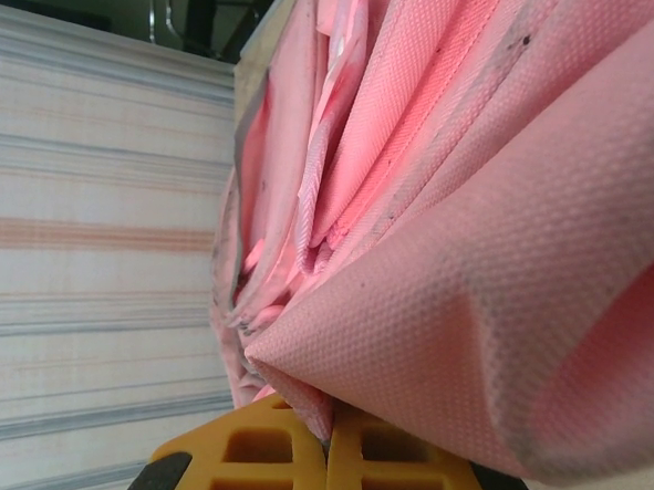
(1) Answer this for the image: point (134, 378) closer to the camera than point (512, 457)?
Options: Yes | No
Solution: No
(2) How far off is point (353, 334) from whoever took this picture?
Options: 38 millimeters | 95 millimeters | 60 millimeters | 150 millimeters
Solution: 60 millimeters
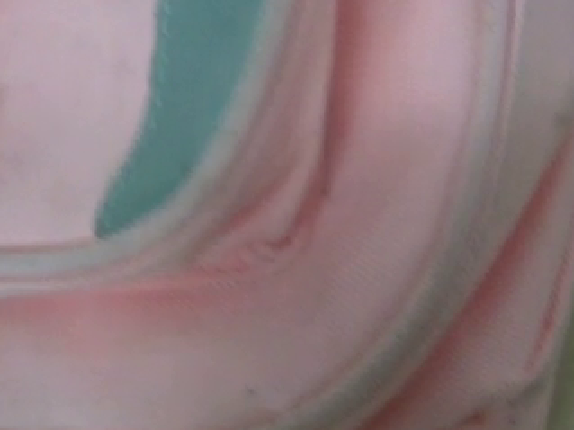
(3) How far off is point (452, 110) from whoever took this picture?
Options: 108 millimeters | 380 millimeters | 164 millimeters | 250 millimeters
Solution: 108 millimeters
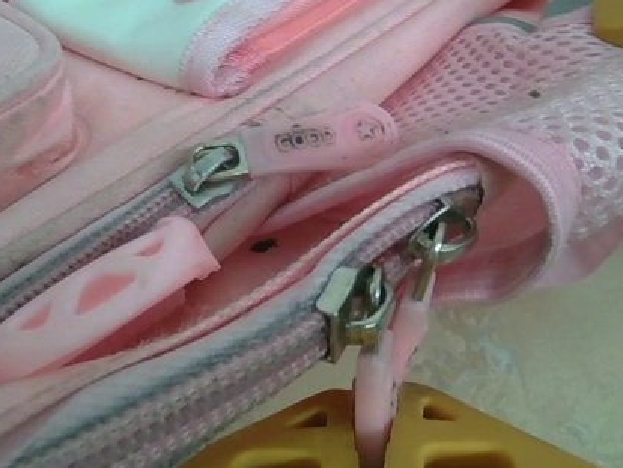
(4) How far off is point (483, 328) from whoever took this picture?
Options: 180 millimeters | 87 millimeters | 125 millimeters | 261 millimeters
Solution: 261 millimeters
